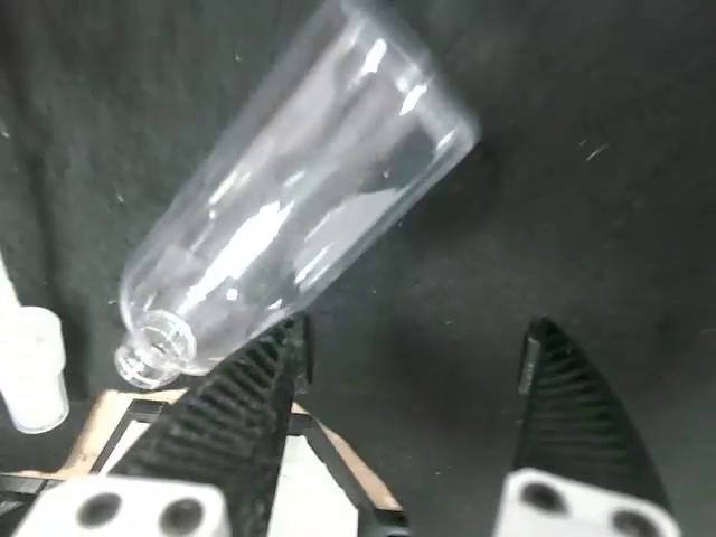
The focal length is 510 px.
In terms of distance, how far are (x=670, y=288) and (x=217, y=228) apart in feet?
0.439

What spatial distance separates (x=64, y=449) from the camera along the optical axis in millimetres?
199

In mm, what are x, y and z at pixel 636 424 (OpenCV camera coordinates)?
(98, 56, 176)

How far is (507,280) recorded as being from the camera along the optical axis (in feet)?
0.500

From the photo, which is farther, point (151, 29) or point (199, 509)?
point (151, 29)

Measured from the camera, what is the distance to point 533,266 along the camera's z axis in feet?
0.490

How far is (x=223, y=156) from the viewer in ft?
0.459

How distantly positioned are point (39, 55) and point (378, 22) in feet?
0.284

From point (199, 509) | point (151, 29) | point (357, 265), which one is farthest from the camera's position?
point (357, 265)

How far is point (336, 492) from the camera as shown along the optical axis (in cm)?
19.8

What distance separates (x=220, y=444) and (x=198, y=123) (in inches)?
3.33

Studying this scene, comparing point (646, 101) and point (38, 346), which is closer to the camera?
point (646, 101)

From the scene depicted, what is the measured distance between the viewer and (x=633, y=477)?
78mm

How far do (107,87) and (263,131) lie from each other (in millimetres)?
41

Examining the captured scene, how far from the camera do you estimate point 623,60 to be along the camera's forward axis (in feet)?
0.395

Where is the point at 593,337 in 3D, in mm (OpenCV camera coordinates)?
(75, 24, 159)

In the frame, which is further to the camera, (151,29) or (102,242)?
(102,242)

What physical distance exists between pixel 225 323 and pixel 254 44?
8.5cm

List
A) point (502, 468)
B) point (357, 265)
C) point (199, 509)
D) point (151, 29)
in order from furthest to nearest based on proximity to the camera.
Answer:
point (502, 468)
point (357, 265)
point (151, 29)
point (199, 509)

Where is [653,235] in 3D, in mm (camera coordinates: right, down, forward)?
(83, -7, 141)

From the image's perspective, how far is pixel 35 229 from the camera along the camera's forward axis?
0.156 meters

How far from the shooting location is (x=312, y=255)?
153 millimetres
